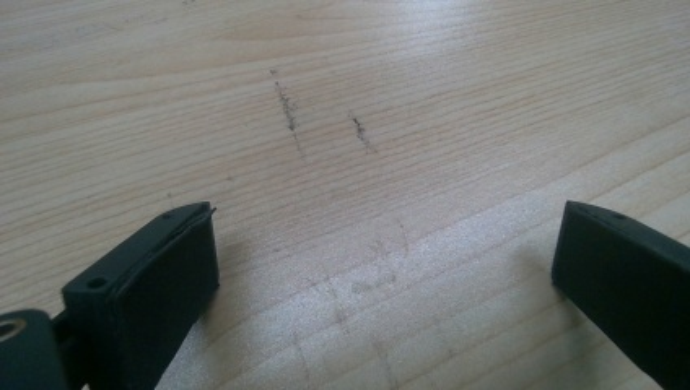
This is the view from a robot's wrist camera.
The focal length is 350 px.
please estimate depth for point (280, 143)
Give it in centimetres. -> Relative to the camera, point (280, 143) sits at a depth of 11.7 cm.
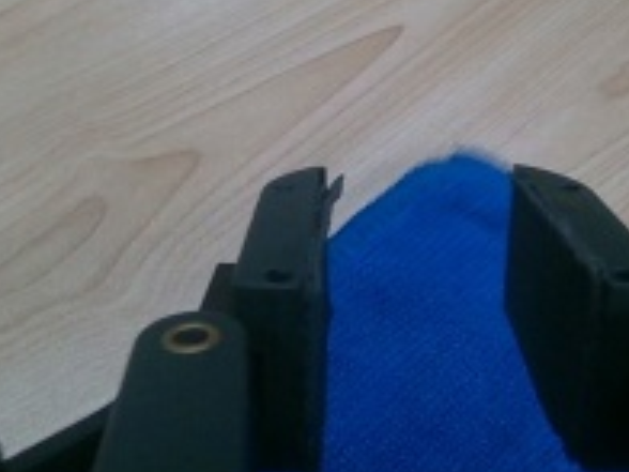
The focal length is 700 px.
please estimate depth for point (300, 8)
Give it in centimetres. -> Relative to the camera, point (300, 8) sits at a depth of 19.7 cm.
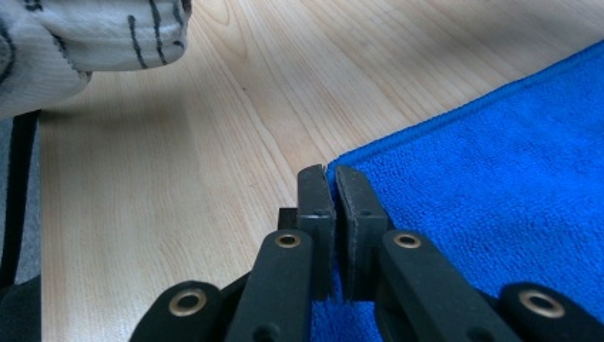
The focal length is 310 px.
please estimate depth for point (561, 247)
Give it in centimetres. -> Relative to the camera, point (561, 247) sits at a depth of 10.1 cm.
